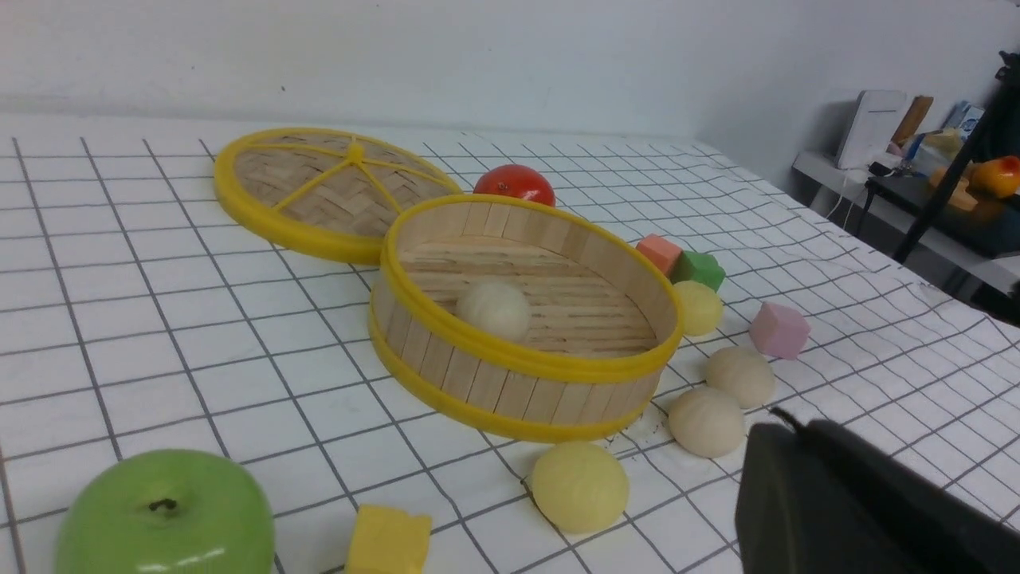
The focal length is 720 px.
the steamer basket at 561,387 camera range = 0.436m
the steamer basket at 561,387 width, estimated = 0.195m
